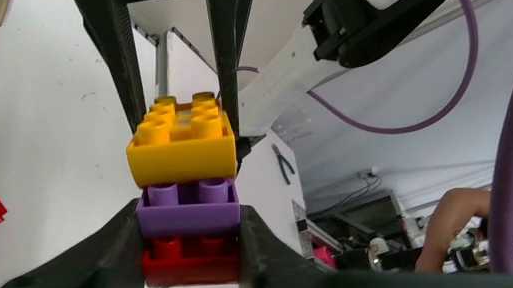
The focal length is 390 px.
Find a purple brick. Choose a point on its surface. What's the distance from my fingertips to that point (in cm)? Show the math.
Where the fingertips would meet: pixel (193, 211), depth ≈ 14.9 cm
Purple brick: pixel (202, 207), depth ≈ 12.2 cm
Forward = object depth − fingertip depth = 12.2 − 14.9 = -2.7 cm
Right of the fingertips ≈ 0.4 cm
Down from the fingertips ≈ -0.4 cm
Total distance = √(forward² + right² + down²) = √((-2.7)² + 0.4² + (-0.4)²) = 2.8 cm
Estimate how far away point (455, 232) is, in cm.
84.9
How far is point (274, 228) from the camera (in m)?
0.906
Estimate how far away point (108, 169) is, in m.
0.532
